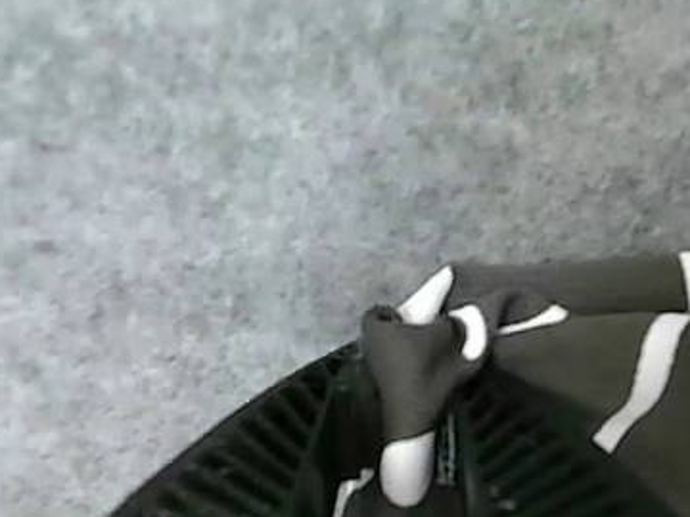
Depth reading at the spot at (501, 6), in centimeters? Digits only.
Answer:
10.6
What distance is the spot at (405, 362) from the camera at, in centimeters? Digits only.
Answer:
11.1
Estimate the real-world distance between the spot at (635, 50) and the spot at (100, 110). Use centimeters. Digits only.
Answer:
6.9
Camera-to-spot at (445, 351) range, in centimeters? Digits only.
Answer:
11.3
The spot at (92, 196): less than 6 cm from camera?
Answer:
No
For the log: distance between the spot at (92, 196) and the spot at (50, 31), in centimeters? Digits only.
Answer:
2.1
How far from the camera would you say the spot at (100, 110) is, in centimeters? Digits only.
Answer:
11.4
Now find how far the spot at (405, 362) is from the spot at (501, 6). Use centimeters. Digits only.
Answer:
4.7
